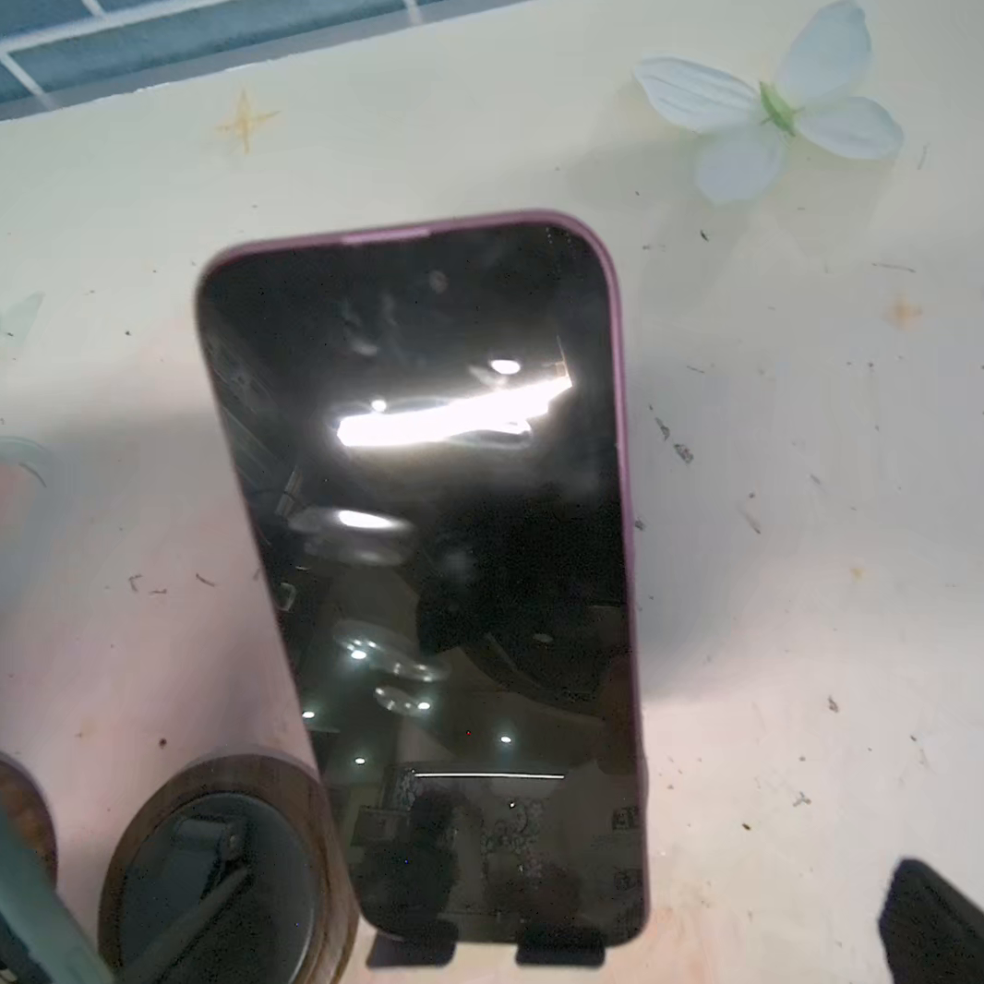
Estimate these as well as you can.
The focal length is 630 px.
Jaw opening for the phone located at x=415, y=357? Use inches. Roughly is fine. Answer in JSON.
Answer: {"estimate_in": 3}
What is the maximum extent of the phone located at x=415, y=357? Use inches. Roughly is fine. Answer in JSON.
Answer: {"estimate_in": 6}
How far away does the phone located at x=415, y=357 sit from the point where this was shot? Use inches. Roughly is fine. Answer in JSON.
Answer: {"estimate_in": 4}
